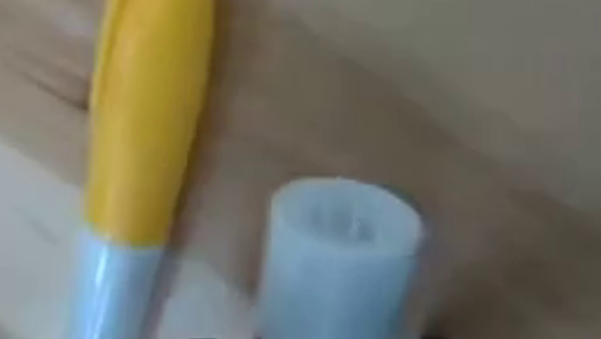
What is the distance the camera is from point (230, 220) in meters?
0.106

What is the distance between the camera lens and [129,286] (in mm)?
107

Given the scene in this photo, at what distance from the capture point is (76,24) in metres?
0.099

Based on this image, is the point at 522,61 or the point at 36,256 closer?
the point at 522,61

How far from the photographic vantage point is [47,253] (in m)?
0.117

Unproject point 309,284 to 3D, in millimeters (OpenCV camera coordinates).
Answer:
(1, 14, 92)

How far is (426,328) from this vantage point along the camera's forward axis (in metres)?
0.105

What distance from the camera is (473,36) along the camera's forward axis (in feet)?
0.286

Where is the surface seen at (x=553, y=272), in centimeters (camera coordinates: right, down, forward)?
(3.1, 1.3, 9.7)

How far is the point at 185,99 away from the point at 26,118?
0.029 m

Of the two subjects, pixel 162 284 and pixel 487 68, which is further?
pixel 162 284

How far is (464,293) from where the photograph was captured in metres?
0.101

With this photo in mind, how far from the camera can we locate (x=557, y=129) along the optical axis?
0.293 feet

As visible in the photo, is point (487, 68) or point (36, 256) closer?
point (487, 68)

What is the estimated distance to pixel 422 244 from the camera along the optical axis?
0.100 metres

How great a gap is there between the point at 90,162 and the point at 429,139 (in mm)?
44

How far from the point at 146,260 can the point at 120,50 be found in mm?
31

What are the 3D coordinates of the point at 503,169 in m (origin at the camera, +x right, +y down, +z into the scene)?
(0.024, 0.000, 0.093)

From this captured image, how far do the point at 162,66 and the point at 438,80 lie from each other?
32 millimetres

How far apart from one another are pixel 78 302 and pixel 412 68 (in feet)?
0.197
